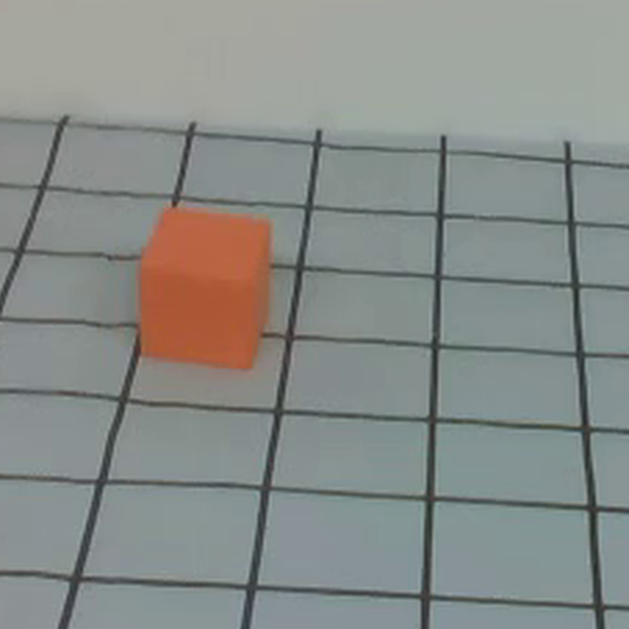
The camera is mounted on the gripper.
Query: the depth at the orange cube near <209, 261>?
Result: around 0.534 meters
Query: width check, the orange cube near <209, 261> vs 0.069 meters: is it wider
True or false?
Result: false
